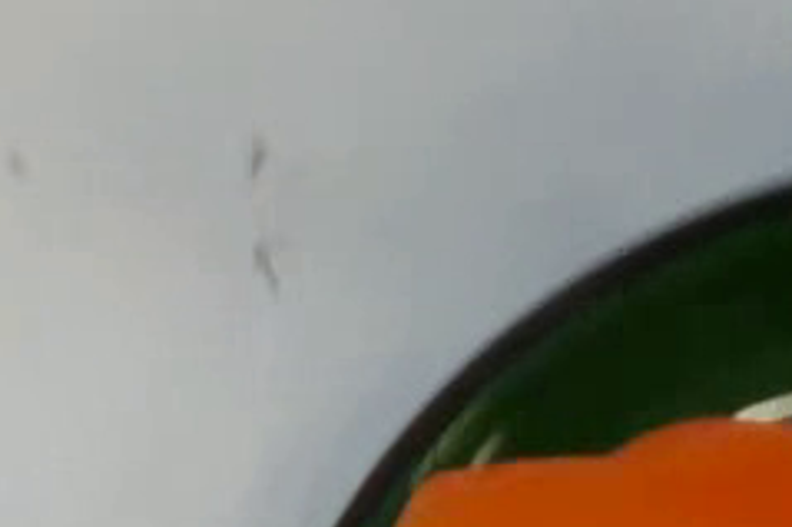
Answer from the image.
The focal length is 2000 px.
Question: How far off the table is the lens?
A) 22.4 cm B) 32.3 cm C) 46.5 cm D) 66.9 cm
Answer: B

